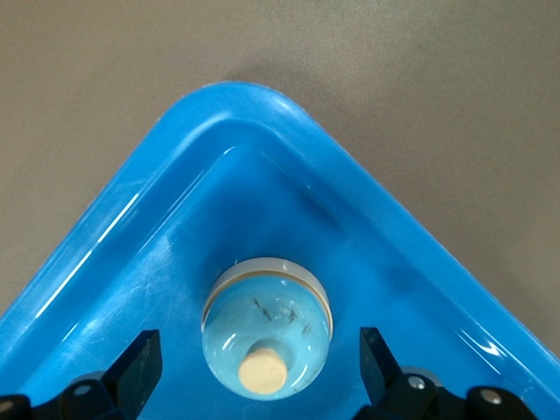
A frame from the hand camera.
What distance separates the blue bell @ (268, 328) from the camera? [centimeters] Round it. 14 centimeters.
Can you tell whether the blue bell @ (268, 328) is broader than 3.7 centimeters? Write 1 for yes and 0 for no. 1
